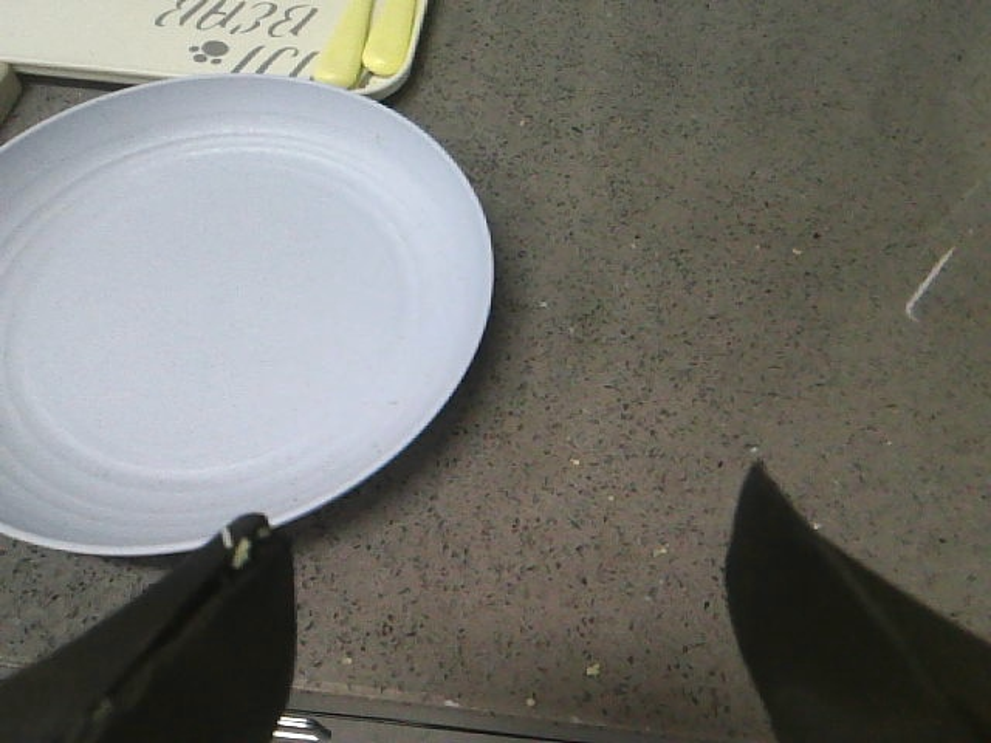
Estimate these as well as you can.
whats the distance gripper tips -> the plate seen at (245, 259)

That's about 256 millimeters.

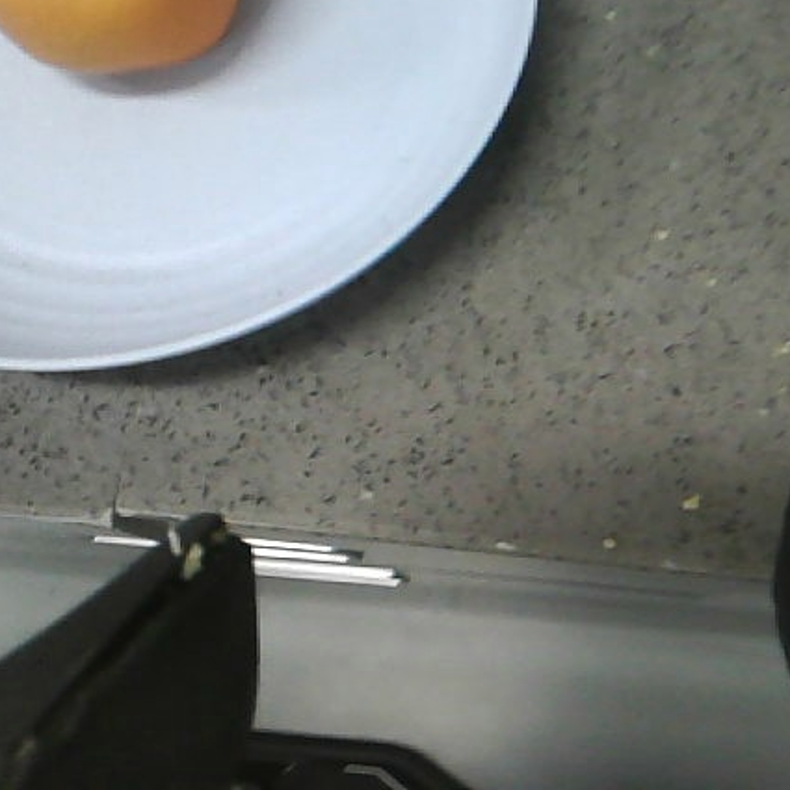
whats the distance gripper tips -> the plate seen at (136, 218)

That's about 181 millimeters.

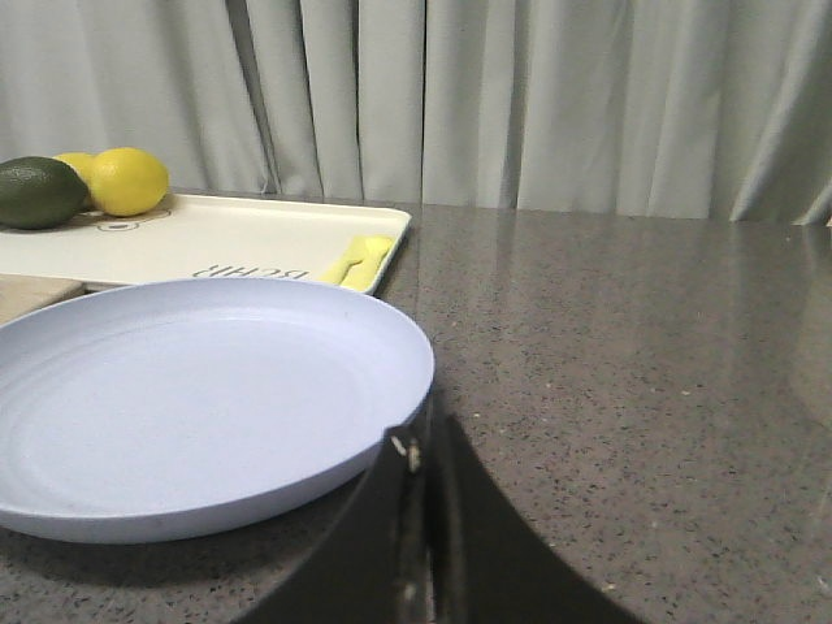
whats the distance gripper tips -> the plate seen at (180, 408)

That's about 237 millimeters.

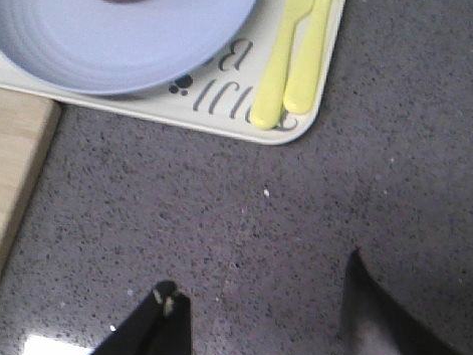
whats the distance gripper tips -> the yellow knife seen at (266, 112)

That's about 259 millimeters.

